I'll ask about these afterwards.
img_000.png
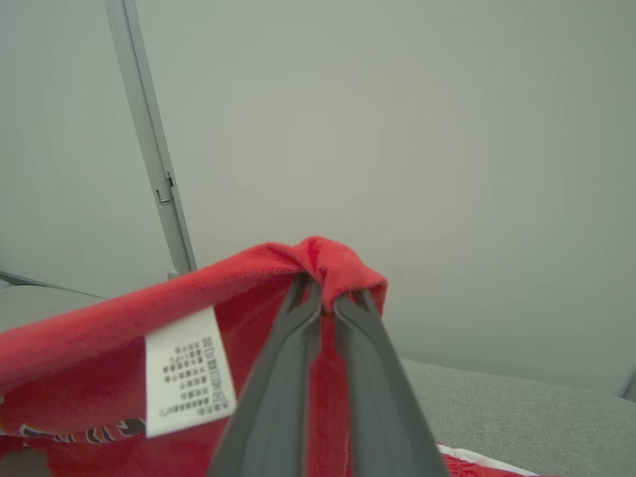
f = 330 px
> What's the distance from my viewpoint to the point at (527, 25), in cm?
37.9
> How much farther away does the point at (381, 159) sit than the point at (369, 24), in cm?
7.4
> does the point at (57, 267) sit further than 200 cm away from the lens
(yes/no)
No.
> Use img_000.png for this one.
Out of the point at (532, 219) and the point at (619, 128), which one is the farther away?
point at (532, 219)
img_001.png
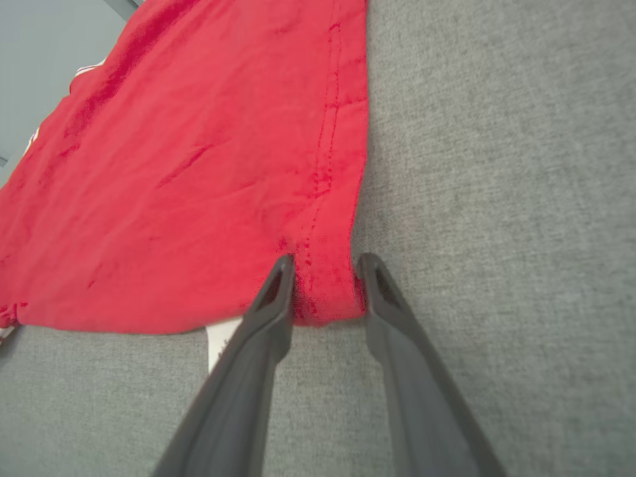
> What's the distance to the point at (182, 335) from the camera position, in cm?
13.8
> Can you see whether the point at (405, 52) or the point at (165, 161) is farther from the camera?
point at (165, 161)
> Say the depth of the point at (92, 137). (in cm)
22.9
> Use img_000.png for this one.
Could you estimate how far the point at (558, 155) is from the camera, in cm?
42.7
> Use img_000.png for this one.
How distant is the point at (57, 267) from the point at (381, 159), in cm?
99.6
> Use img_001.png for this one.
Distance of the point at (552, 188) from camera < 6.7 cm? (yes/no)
No.
